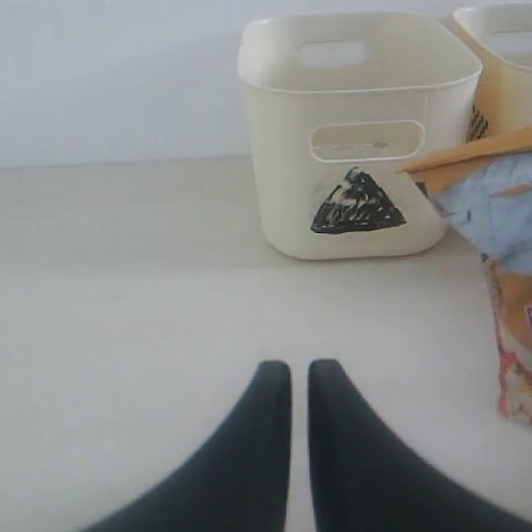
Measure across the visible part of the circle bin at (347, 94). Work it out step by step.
Actual size ≈ 15.6 cm
Edges: (251, 139), (465, 130)
Apparent size = √((465 − 251)² + (139 − 130)²) = 214 px
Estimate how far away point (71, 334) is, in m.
0.429
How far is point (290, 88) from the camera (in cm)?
64.3
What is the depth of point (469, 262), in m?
0.483
